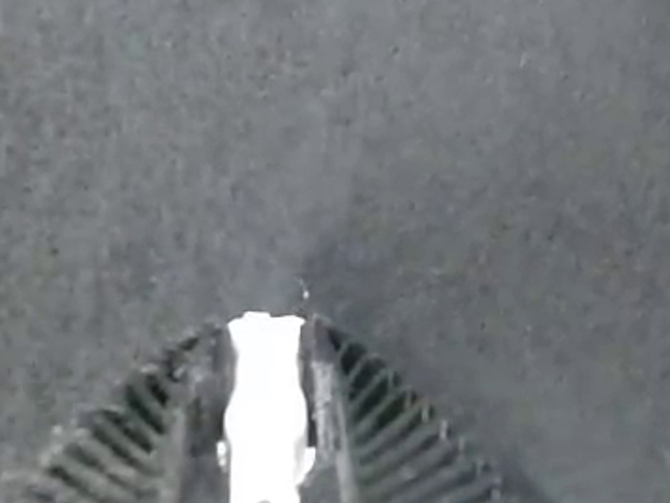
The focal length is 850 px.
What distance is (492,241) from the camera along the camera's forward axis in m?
0.137

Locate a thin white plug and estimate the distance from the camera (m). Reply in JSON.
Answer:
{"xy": [265, 426], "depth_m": 0.116}

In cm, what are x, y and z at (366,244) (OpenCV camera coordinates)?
(0.5, -0.1, 13.7)

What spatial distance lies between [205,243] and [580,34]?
67mm

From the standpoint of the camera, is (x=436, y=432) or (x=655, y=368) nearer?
(x=436, y=432)

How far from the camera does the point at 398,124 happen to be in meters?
0.133

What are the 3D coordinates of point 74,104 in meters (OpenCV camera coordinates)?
(-0.040, -0.023, 0.131)

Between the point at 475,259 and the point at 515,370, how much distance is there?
2.0 centimetres

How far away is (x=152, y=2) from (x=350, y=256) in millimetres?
50

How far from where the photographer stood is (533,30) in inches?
5.15

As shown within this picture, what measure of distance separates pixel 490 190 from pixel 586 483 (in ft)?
0.175

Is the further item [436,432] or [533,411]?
[533,411]

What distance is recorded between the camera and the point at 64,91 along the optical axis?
130mm

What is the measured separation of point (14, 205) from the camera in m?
0.134

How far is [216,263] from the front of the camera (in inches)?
5.38

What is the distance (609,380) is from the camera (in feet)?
0.469

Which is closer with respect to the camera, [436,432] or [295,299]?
[436,432]

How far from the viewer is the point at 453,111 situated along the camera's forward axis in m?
0.133
